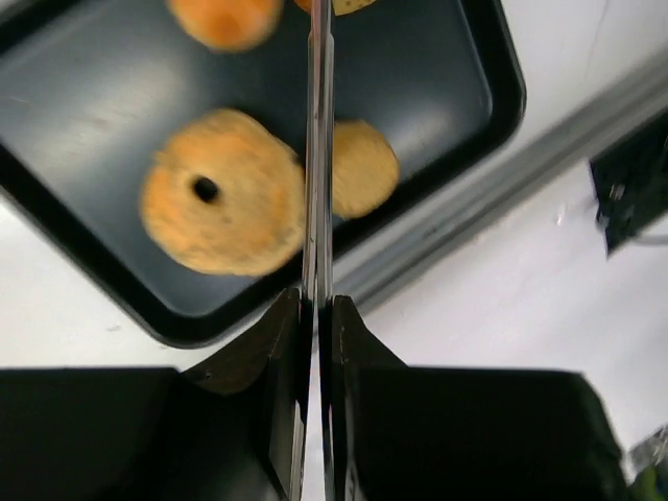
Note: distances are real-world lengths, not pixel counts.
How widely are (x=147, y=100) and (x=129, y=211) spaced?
0.077 m

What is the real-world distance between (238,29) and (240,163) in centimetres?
7.6

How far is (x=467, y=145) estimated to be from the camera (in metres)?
0.337

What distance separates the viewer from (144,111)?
26.5 cm

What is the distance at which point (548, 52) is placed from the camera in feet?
1.082

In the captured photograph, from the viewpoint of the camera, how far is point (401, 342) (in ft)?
1.309

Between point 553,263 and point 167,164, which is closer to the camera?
point 167,164

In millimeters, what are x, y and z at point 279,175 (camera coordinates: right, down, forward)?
(-35, -50, 262)

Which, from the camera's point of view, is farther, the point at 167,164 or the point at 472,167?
the point at 472,167

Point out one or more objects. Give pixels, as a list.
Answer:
- golden ring [224,192]

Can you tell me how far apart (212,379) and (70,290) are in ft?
0.935

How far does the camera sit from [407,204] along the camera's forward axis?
32.8cm

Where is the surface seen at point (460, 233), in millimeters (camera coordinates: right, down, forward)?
(116, -19, 375)

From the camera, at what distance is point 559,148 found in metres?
0.373

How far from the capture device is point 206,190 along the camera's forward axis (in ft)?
0.916

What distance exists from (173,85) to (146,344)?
0.662 feet

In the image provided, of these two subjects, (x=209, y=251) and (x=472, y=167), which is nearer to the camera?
(x=209, y=251)

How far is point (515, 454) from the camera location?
0.029 meters
